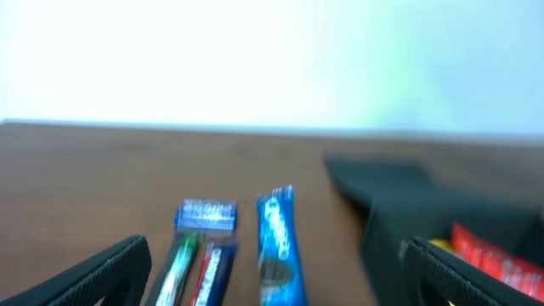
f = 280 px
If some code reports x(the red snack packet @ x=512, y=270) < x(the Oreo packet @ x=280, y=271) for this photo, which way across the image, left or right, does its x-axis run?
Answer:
left
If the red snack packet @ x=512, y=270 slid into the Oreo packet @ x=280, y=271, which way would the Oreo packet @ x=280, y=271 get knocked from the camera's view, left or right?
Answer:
left
